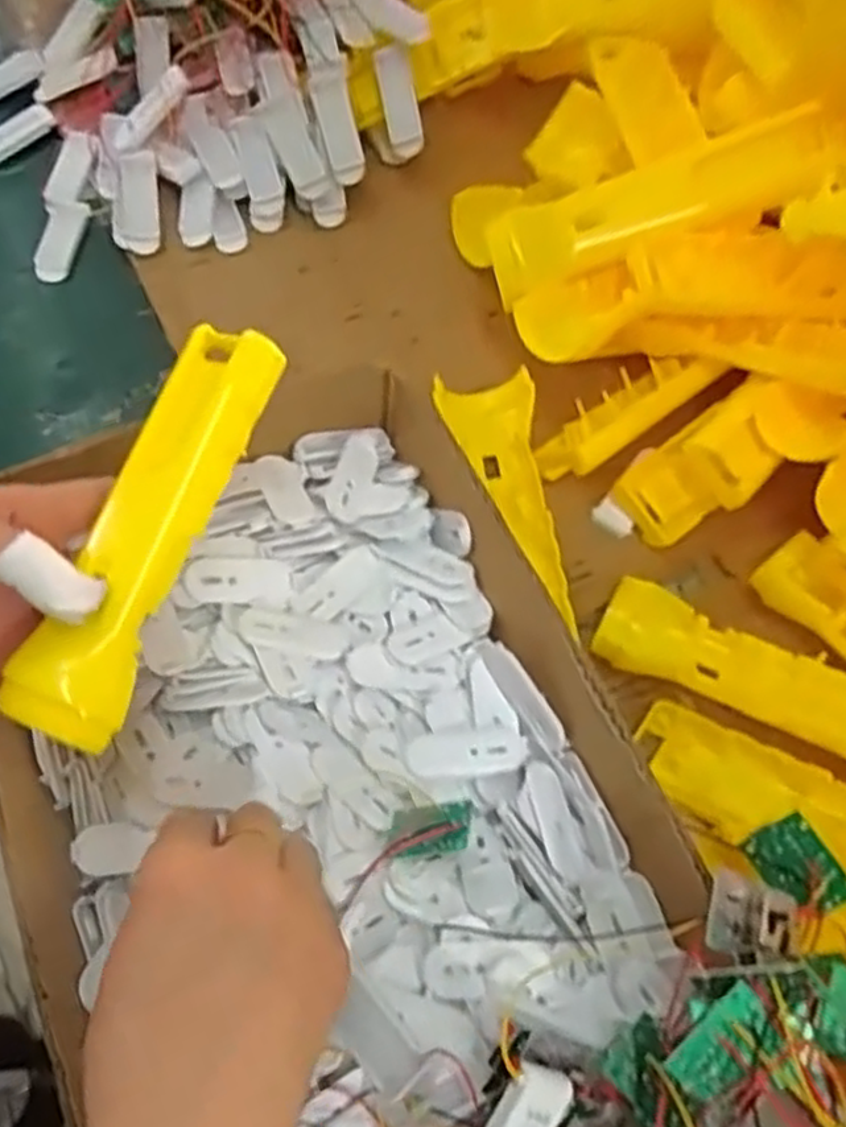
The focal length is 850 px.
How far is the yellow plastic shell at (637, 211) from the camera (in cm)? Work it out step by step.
Endpoints: (492, 265), (831, 136)
Actual size ≈ 18.4 cm
Size in the image = √((831 − 492)² + (265 − 136)²) = 363 px
Distance = focal length × actual size / size in the image = 850 × 18.4 / 363 = 43.1 cm
